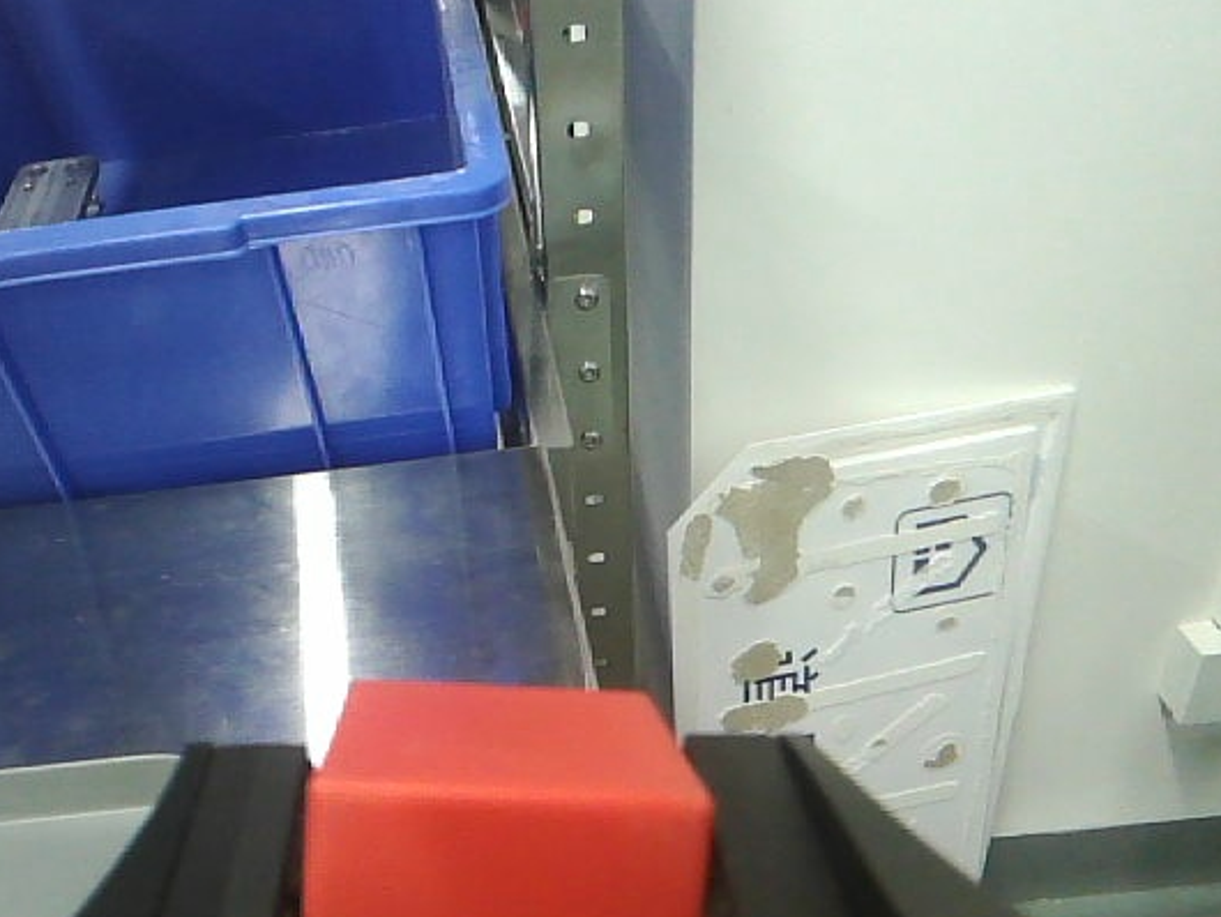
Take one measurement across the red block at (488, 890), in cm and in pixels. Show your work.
Real size ≈ 3.4 cm
Opposite edges: (305, 890), (703, 890)
Apparent size = 703 - 305 = 398 px
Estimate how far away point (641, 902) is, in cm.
9.0
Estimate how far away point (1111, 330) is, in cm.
82.5
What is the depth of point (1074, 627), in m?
1.01
